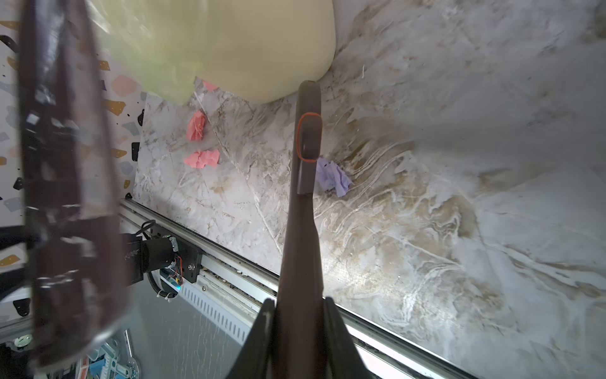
Which one's nearer, the brown brush near (306, 137) or the lilac scrap near (333, 177)? -> brown brush
Which one's nearer, the surface at (446, 100) or the surface at (159, 322)? -> surface at (446, 100)
For this image, determine the depth of the surface at (173, 282). [m] -> 0.495
Find the real distance, not the image one, between the surface at (159, 322) and the surface at (173, 282). [m] -> 0.112
